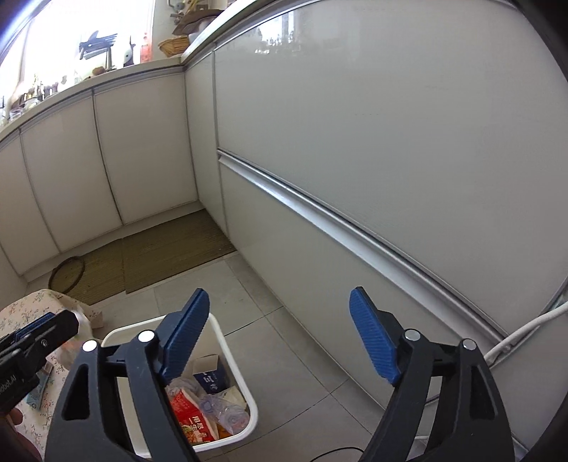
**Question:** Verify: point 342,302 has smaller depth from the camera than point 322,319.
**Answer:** yep

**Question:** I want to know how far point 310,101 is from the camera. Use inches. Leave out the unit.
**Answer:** 9.6

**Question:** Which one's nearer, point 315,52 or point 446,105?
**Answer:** point 446,105

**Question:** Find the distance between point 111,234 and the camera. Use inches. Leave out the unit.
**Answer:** 32.7

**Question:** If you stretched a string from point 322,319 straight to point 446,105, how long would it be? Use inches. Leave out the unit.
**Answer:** 15.6

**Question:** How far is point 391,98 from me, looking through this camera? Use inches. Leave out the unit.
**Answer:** 6.2

